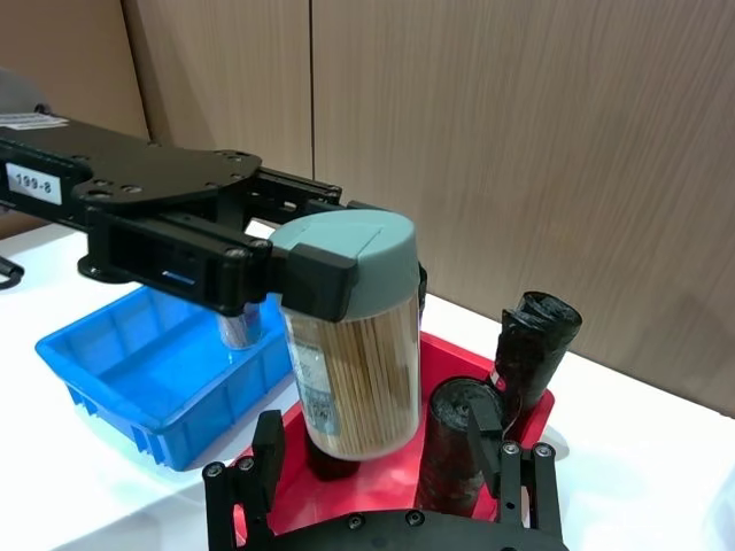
Between pixel (652, 139) and the raised cotton swab tub at (353, 346), the one that lies farther from the camera is pixel (652, 139).
Of the two, pixel (360, 139) and pixel (318, 414), the farther is pixel (360, 139).
Depth-wise, of pixel (724, 249) and pixel (441, 535), the nearer is pixel (441, 535).
Looking through the camera, pixel (486, 206) is about 0.54m away.
distance from the raised cotton swab tub at (353, 346) to pixel (360, 139) is roughly 0.50m
